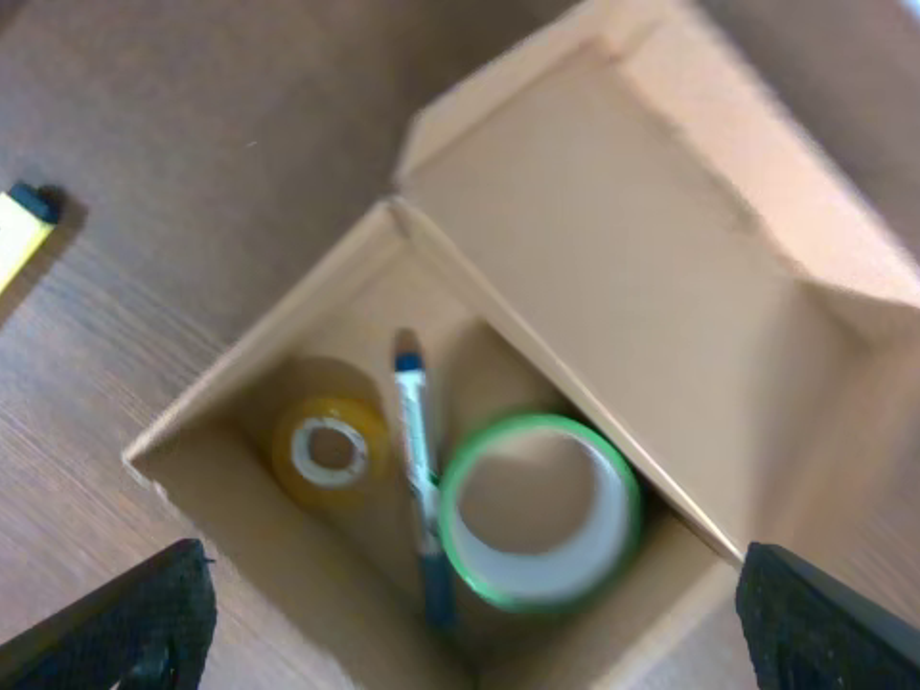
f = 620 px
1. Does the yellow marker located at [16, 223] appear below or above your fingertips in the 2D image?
above
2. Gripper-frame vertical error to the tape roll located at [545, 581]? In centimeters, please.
down: 16.1cm
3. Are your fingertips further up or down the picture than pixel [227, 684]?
up
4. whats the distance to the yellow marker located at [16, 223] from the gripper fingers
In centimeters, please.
approx. 31.7cm
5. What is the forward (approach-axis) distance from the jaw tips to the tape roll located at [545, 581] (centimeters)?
approx. 15.6cm
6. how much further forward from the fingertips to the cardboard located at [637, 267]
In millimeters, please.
approx. 179mm
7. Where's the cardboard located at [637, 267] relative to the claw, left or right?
right
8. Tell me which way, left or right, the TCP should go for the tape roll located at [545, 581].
right
